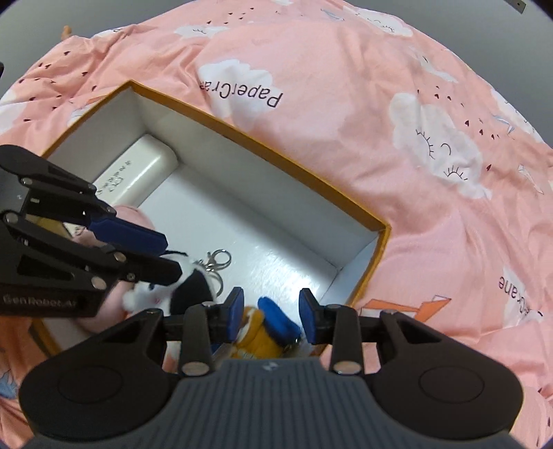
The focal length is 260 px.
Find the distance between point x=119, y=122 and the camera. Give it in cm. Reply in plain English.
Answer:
It's roughly 24.3cm from the lens.
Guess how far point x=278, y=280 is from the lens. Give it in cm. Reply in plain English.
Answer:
Looks like 26.3cm.
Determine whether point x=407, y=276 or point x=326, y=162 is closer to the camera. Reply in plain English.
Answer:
Point x=407, y=276 is in front.
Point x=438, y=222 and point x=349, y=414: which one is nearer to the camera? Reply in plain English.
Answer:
Should be point x=349, y=414.
